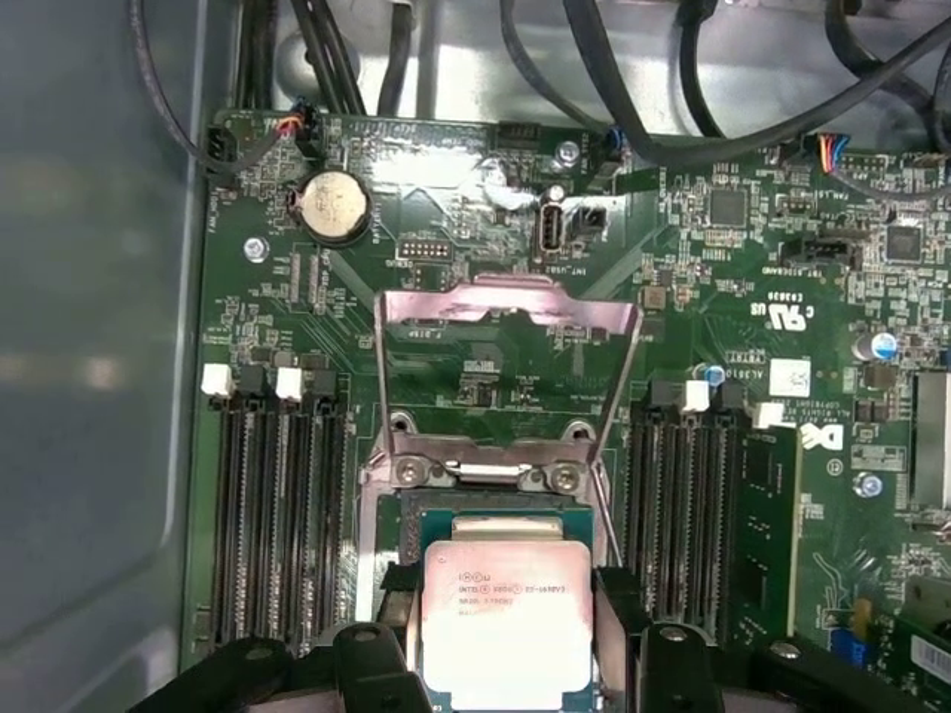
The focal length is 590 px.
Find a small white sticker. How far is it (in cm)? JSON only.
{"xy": [791, 375], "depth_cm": 18.6}
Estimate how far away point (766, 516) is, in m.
0.16
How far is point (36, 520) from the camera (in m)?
0.12
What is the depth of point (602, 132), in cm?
15.9
